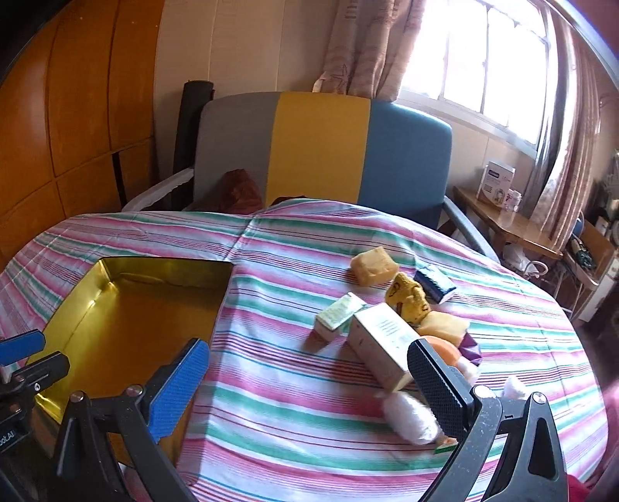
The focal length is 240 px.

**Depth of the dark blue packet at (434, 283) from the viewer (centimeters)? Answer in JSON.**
{"answer_cm": 36.5}

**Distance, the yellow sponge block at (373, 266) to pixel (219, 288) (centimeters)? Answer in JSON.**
{"answer_cm": 24.4}

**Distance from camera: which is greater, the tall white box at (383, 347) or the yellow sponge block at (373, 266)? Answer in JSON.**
{"answer": "yellow sponge block"}

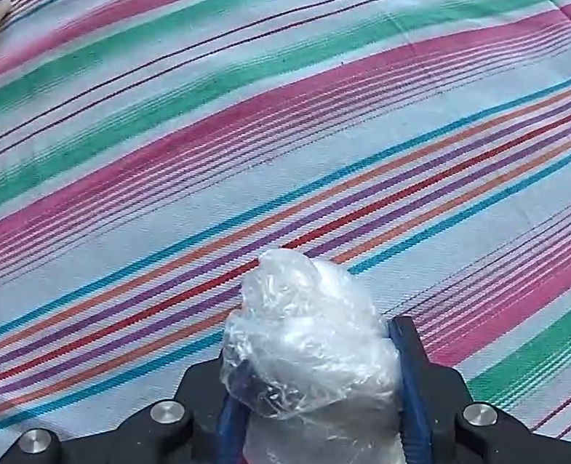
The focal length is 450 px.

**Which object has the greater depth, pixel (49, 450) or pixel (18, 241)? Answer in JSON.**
{"answer": "pixel (18, 241)"}

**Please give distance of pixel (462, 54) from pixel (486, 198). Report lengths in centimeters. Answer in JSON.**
{"answer_cm": 6.5}

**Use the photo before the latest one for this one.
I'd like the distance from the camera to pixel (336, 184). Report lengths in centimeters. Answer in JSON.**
{"answer_cm": 88.9}

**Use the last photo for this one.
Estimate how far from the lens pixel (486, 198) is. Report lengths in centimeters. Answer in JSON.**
{"answer_cm": 13.9}

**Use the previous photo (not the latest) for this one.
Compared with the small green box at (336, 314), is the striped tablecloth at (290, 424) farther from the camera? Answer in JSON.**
{"answer": false}

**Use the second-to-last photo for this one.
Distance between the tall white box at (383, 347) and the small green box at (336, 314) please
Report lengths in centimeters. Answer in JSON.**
{"answer_cm": 7.7}

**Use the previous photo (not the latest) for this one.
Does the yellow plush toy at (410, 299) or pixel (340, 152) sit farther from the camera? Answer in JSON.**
{"answer": "pixel (340, 152)"}

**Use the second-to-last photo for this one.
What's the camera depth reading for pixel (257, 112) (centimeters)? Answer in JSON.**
{"answer_cm": 81.7}

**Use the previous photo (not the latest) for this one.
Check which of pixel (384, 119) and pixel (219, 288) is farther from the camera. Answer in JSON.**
{"answer": "pixel (384, 119)"}

